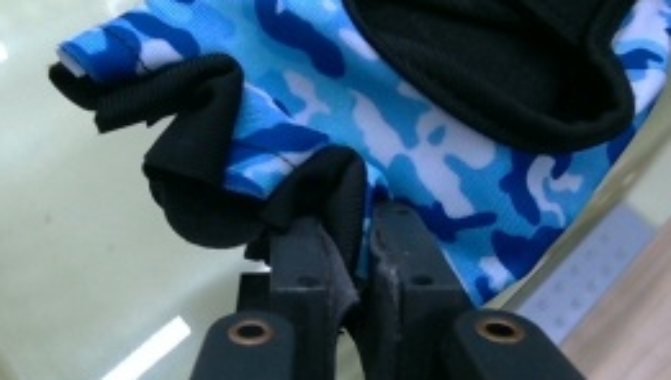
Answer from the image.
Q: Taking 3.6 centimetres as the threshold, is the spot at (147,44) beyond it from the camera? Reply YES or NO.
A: YES
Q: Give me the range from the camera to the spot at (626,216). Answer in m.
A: The depth is 0.130 metres.
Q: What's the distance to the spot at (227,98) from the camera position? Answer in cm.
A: The spot at (227,98) sits about 8.8 centimetres away.
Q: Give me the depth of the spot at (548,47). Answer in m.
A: Estimated at 0.103 metres.
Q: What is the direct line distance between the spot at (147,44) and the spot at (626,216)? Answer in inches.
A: ~4.3 inches
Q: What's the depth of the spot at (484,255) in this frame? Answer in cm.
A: I'd estimate 10.0 centimetres.
